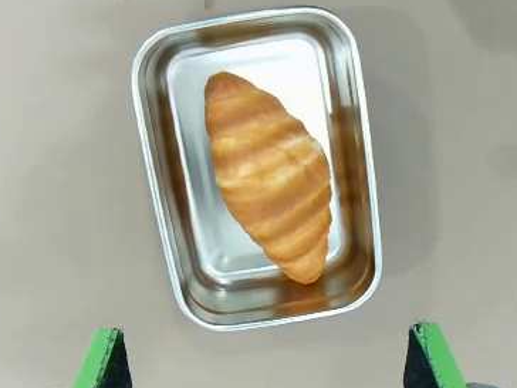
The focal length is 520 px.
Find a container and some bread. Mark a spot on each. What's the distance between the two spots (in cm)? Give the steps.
Container: at (293, 51), depth ≈ 32.0 cm
Bread: at (270, 165), depth ≈ 29.7 cm
Difference in the image plane ≈ 7.6 cm
Depth difference = 32.0 - 29.7 = 2.3 cm
Distance = √(difference in the image plane² + depth difference²) = √(7.6² + 2.3²) = 7.9 cm
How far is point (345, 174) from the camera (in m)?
0.34
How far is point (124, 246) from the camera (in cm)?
35.5
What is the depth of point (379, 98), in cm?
33.1
